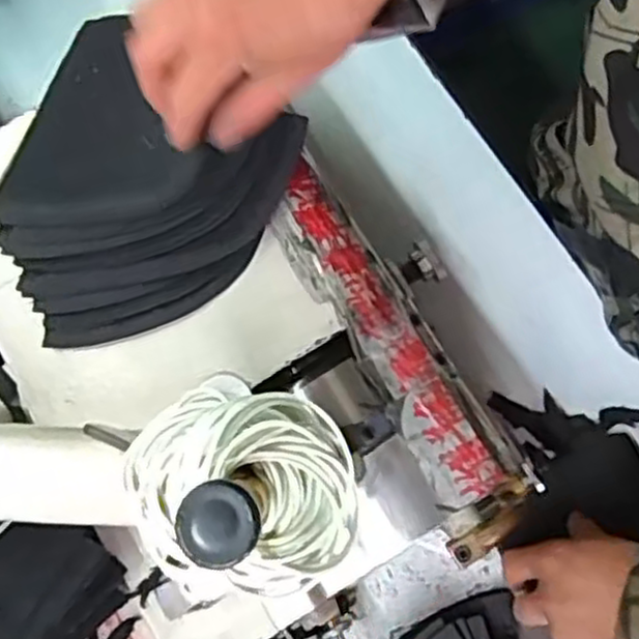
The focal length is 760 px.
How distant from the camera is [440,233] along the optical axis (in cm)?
58.1

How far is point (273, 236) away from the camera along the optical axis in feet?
1.467

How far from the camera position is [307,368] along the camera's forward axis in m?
0.438

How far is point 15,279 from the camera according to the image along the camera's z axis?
0.436 metres

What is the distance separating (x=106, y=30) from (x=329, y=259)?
0.613ft

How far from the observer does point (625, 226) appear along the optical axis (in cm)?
35.5

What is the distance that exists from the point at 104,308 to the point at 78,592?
14.8 cm

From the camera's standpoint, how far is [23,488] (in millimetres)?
333

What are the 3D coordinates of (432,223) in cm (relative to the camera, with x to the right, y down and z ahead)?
(8.8, -7.5, 58.4)

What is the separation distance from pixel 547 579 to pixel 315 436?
0.283 metres

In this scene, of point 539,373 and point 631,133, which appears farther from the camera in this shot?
point 539,373

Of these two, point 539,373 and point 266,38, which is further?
point 539,373

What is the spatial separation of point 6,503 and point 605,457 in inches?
15.88

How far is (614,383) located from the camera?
1.813 feet

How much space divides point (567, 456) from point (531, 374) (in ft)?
0.208

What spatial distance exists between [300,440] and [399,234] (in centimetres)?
35.2

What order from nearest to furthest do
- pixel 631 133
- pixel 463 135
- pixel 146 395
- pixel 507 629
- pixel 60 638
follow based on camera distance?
pixel 631 133, pixel 60 638, pixel 146 395, pixel 507 629, pixel 463 135

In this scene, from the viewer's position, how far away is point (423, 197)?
58.8 cm

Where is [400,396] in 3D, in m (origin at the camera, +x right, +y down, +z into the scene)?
(0.046, 0.043, 0.432)

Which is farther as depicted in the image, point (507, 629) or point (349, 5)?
point (507, 629)

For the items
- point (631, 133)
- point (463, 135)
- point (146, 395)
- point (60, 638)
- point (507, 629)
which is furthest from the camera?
point (463, 135)

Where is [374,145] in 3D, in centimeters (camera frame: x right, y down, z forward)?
(4.4, -13.8, 59.2)

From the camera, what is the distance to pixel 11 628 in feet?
1.208
